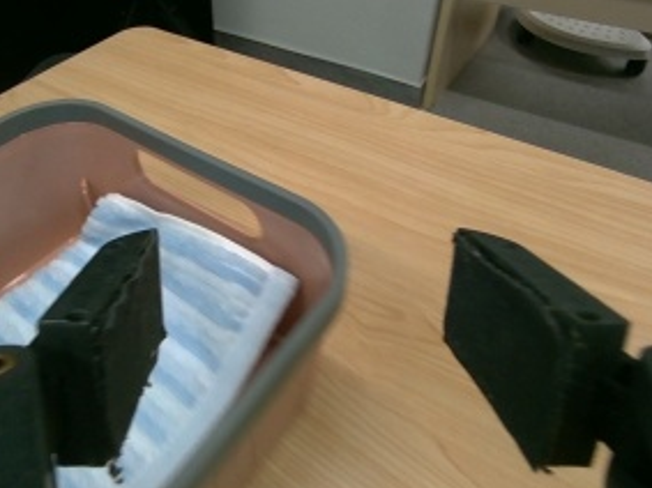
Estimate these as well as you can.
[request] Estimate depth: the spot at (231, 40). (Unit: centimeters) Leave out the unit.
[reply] 154.2
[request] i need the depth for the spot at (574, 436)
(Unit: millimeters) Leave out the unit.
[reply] 77
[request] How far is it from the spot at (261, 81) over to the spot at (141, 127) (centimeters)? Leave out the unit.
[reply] 21.9
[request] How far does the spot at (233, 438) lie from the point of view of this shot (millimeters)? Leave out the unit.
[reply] 135
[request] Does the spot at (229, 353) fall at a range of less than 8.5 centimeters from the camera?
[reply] Nope.
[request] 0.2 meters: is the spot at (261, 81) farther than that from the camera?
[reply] Yep.
